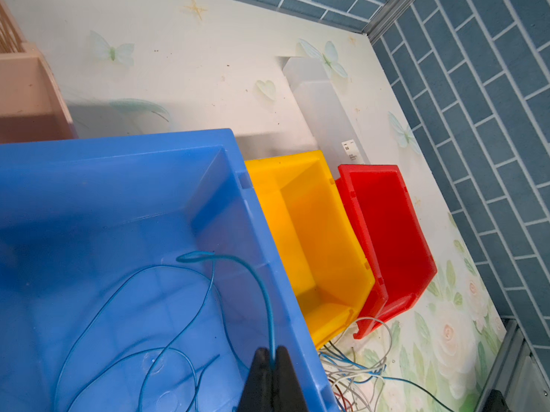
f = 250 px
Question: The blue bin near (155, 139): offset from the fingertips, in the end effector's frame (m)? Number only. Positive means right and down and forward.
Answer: [-0.067, -0.056, 0.082]

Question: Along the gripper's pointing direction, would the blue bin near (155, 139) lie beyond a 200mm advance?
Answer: No.

